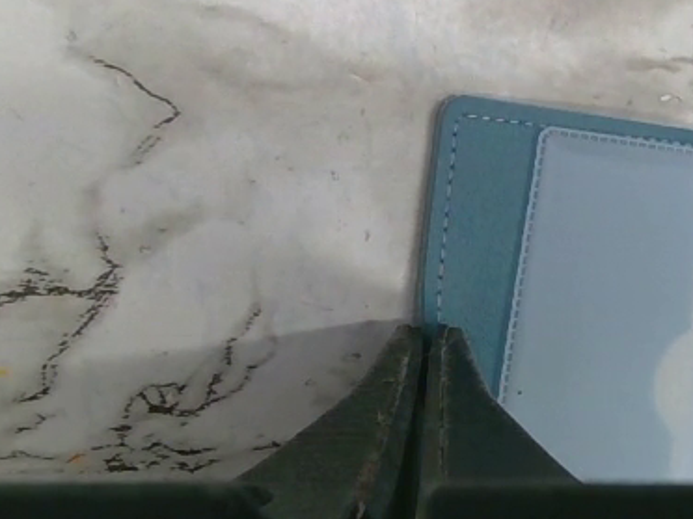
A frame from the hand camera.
* **distance camera to the surface at (144,106):** 129 millimeters
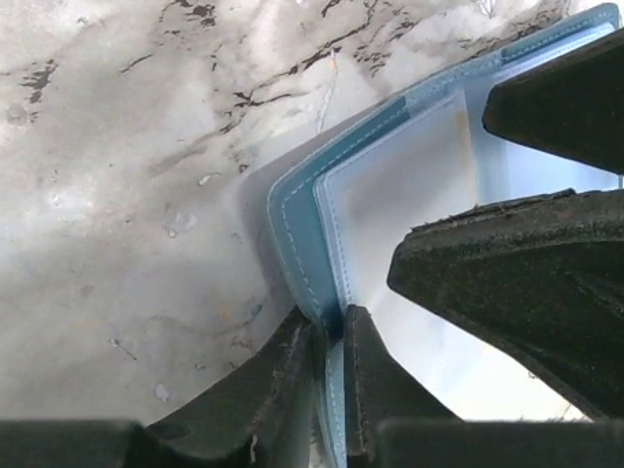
* **distance camera to the surface at (556,97):** 149 millimeters
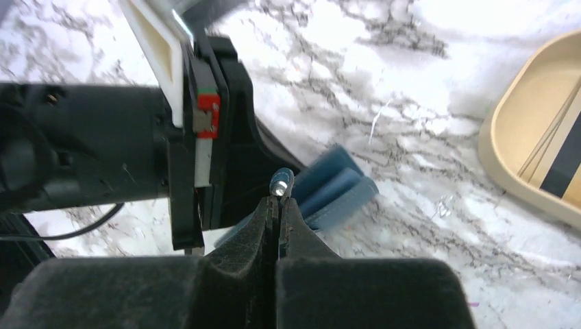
* **distance camera to the surface at (552,276):** 189 millimeters
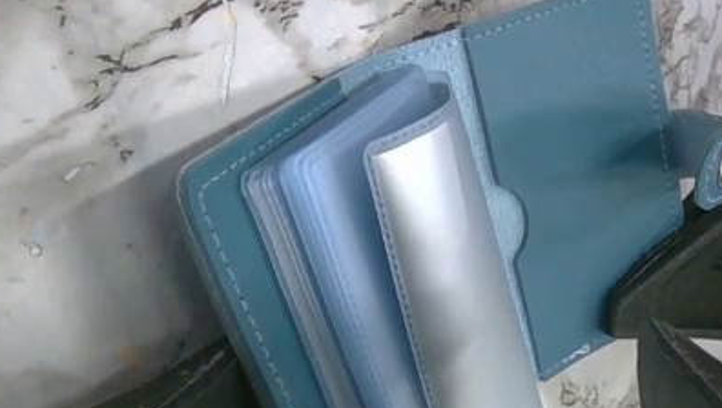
* **distance camera to the surface at (558,121):** 200 millimeters
